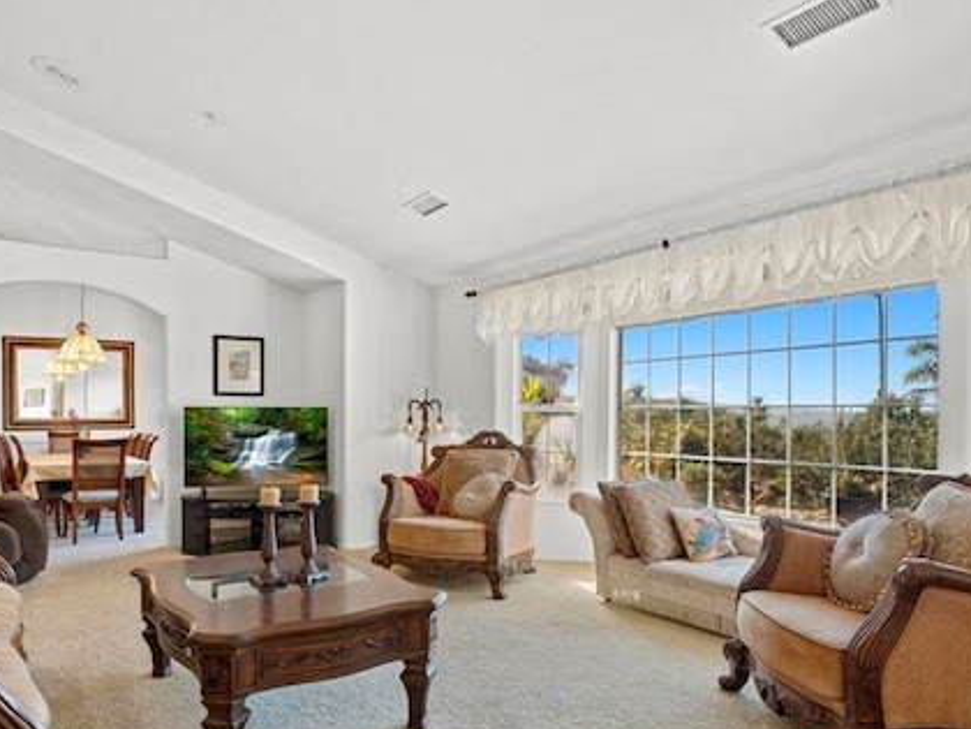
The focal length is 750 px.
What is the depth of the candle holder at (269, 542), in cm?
291.4
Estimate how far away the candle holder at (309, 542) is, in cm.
304.7
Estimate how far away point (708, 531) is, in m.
4.023
